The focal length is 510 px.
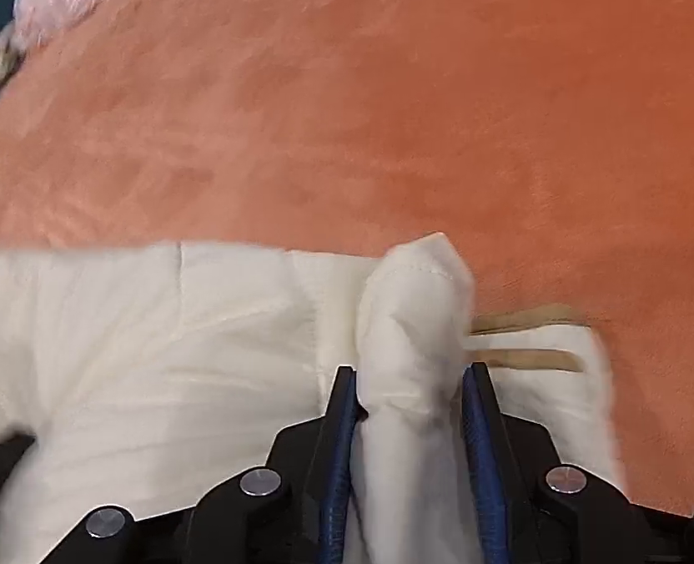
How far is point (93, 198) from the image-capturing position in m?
0.364

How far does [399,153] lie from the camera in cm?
22.8

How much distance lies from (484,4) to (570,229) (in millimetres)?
189

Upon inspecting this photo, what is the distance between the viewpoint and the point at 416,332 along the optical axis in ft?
0.375

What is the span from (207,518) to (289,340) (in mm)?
69

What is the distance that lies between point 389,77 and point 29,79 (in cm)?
100.6

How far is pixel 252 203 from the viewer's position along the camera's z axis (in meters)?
0.259

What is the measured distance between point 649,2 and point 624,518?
271mm

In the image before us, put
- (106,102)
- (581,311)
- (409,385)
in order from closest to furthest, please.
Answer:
(409,385), (581,311), (106,102)

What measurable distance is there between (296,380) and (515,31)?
224 millimetres

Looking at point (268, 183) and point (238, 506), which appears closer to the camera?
point (238, 506)

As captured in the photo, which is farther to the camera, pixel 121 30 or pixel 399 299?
pixel 121 30

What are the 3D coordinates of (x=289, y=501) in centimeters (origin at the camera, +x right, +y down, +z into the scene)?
(-1.0, 3.5, 7.7)

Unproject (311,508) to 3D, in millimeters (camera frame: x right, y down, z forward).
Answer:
(-6, 36, 76)

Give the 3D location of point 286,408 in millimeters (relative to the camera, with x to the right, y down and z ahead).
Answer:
(-15, 31, 124)

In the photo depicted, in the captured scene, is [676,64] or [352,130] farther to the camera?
[352,130]

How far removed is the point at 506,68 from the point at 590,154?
0.078m

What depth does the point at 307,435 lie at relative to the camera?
0.311 feet

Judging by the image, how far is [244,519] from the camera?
0.229 ft

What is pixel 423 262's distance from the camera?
124 millimetres

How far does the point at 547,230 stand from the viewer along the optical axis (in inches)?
6.65

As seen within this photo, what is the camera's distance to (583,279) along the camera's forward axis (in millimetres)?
152

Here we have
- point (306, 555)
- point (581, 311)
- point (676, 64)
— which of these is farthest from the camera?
point (676, 64)
